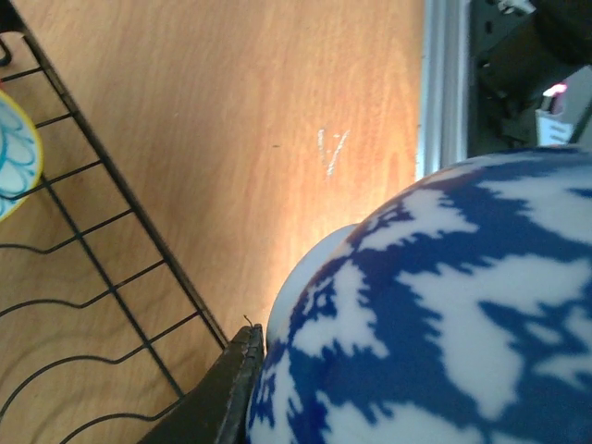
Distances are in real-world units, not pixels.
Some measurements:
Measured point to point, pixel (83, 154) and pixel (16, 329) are 11.2 cm apart.
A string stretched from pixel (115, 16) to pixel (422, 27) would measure 27.4 cm.
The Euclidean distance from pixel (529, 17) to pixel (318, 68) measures 17.5 cm.
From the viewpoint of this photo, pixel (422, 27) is 35.0 cm away.
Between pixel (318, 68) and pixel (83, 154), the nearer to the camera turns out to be pixel (83, 154).
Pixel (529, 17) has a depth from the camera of 29.1 cm.
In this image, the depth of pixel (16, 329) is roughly 20.2 cm.
